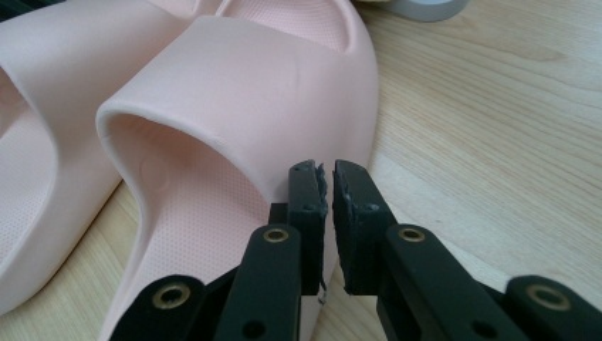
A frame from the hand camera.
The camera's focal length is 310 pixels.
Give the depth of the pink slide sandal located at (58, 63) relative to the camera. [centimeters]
15.2 cm

